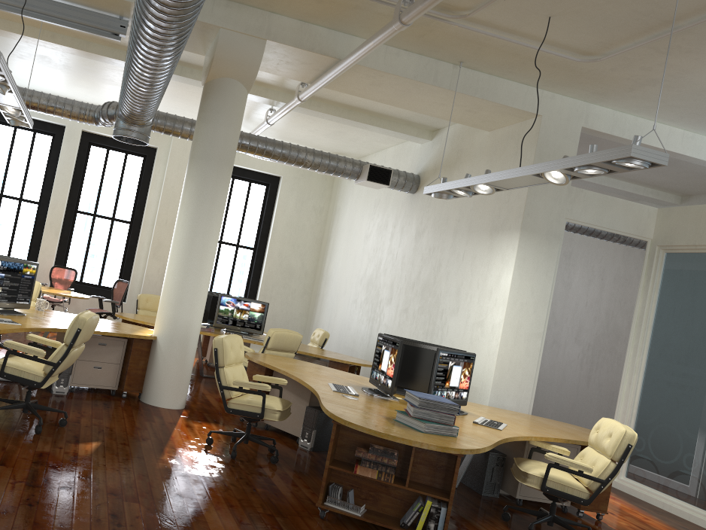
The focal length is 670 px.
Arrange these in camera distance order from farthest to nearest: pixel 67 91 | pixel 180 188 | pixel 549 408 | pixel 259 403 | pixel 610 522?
pixel 549 408 → pixel 180 188 → pixel 67 91 → pixel 610 522 → pixel 259 403

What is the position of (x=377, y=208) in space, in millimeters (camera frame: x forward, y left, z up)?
(12334, -407, 1025)

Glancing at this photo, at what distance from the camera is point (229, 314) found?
9989 mm

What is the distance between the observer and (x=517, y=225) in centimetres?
839

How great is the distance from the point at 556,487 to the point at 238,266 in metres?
17.7

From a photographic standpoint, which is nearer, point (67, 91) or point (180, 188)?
point (67, 91)

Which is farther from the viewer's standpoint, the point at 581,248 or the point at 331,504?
the point at 581,248

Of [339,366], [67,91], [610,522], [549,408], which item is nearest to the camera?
[610,522]

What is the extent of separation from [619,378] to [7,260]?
35.4ft

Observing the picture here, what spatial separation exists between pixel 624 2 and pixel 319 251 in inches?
366

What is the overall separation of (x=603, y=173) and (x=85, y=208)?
1668cm

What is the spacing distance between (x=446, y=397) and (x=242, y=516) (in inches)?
99.4

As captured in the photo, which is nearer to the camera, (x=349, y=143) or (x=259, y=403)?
(x=259, y=403)

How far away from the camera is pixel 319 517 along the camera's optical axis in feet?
15.5

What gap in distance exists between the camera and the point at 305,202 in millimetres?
14581

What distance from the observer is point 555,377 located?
14483 mm

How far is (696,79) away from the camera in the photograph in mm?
7539

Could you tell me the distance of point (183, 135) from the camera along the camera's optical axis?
31.5 ft

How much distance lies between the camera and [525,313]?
27.5 ft

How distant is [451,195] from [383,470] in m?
3.70

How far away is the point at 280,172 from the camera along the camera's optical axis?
14.4 metres

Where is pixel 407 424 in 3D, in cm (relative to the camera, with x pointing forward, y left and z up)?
(495, -38, -114)

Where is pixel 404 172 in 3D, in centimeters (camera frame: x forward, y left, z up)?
(1096, -79, 148)
